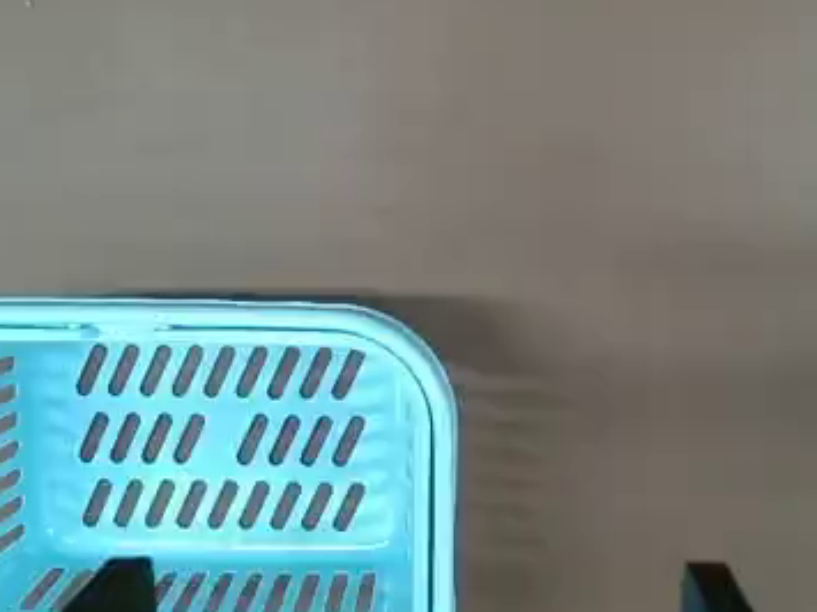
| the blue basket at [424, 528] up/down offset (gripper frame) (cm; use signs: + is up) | -10.3 |
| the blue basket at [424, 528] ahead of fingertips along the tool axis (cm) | 27.0 |
